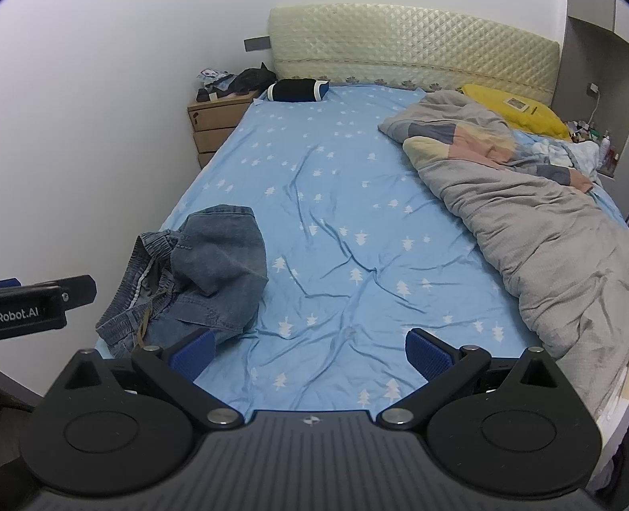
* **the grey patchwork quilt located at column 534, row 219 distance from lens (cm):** 52
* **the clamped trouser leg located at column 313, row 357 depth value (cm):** No clamped trouser leg in this image.
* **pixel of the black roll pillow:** column 297, row 89
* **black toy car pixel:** No black toy car visible.
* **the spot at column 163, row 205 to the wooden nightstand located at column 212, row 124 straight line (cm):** 53
